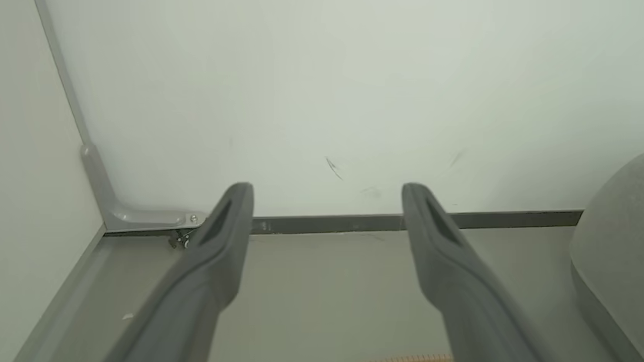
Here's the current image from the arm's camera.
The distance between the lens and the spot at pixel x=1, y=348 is 0.529 m.
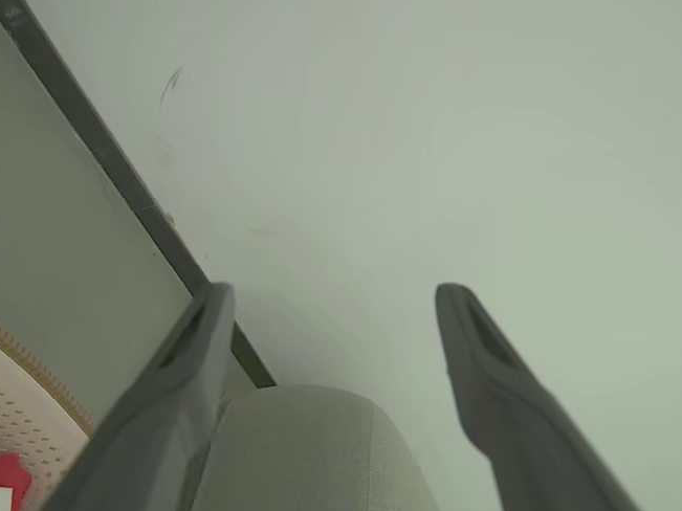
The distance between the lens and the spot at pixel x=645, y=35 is 0.635 m.
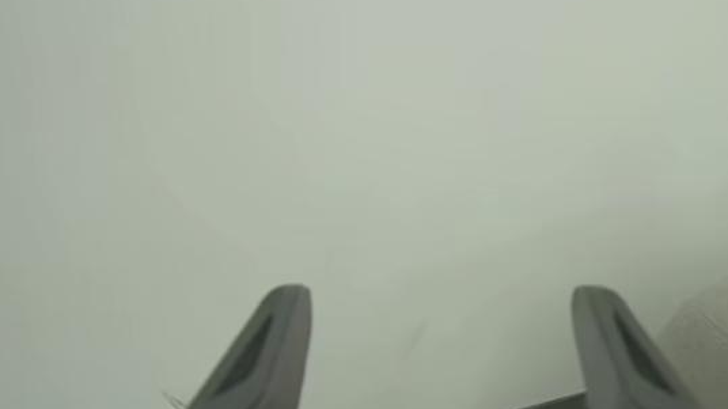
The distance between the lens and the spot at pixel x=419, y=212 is 0.734 m.
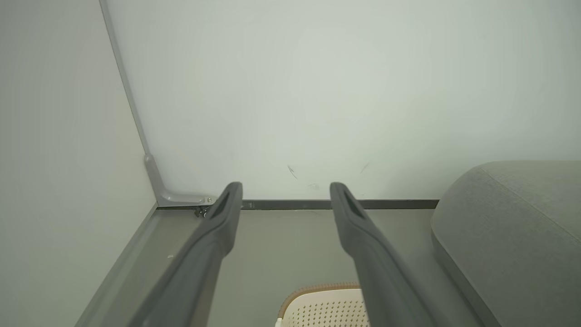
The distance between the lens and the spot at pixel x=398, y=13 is 0.574 m.
